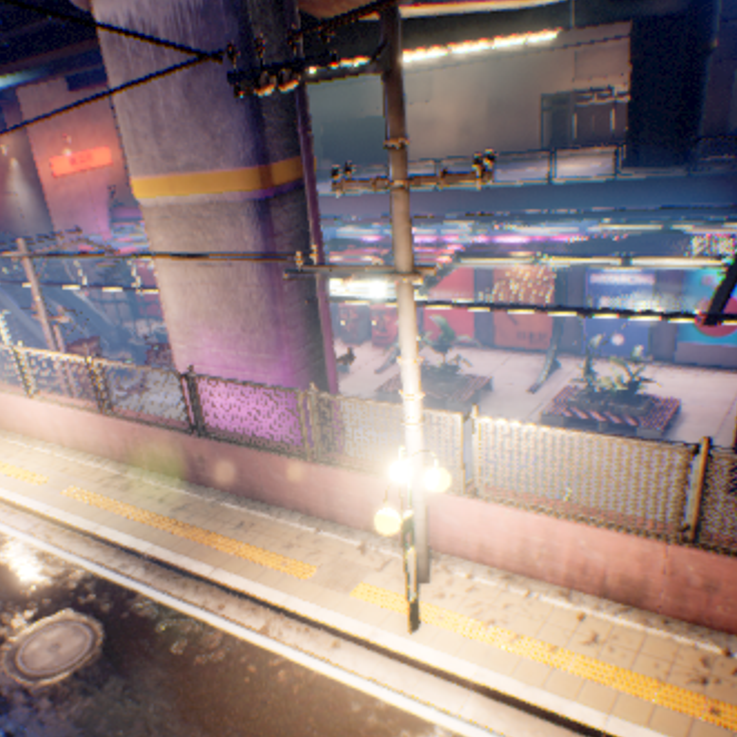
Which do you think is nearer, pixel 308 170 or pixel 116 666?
pixel 116 666

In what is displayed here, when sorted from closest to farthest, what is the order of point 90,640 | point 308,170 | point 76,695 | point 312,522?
point 76,695 < point 90,640 < point 312,522 < point 308,170

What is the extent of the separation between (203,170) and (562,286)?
71.7ft

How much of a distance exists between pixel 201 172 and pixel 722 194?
73.5 ft

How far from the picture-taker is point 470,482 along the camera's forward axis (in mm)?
9565

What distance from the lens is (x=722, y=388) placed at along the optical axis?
2884 centimetres

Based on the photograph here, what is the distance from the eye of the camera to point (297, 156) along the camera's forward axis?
12.1 m

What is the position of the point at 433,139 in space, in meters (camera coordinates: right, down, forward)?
(4.11, -16.00, 55.58)

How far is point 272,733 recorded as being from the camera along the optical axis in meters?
7.42

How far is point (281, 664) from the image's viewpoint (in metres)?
8.43

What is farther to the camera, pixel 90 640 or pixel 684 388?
pixel 684 388

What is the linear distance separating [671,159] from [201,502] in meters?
32.6

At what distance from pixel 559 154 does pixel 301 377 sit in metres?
41.1

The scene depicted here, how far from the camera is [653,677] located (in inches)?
305

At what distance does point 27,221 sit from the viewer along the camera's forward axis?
43.5 meters

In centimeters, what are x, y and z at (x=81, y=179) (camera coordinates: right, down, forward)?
(-1779, -1141, 4368)

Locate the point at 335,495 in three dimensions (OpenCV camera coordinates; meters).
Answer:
(-0.55, 1.97, 10.75)

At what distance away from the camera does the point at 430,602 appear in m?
9.11

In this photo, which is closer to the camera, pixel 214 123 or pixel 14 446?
pixel 214 123

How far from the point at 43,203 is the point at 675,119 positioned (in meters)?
33.5

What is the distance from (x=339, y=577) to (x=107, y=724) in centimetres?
362

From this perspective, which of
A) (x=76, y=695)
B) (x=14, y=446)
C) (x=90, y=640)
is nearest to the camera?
(x=76, y=695)

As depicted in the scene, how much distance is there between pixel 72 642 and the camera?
900 cm
